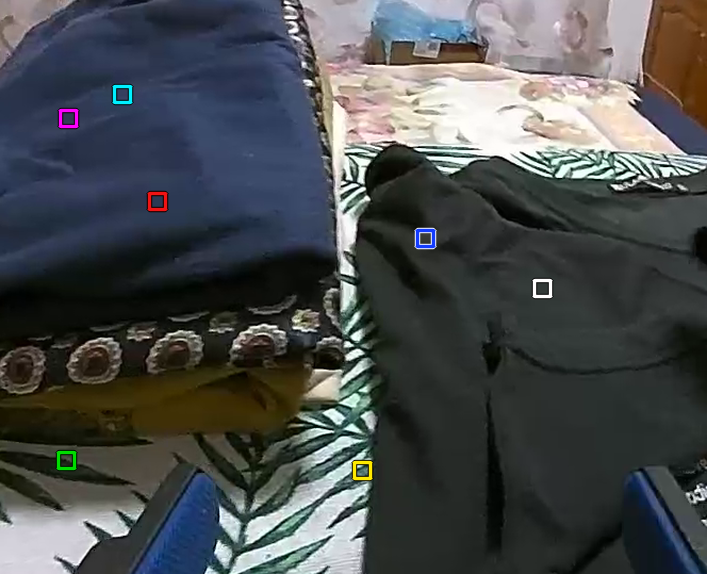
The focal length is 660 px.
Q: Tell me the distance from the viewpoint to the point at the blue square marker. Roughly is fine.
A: 11 inches
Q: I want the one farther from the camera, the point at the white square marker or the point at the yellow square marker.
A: the point at the white square marker
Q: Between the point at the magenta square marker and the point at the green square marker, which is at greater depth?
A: the point at the magenta square marker
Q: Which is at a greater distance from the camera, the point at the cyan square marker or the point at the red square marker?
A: the point at the cyan square marker
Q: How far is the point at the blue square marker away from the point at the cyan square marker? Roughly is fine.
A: 6 inches
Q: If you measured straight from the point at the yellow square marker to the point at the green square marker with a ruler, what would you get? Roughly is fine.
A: 4 inches
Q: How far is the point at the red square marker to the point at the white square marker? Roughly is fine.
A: 7 inches
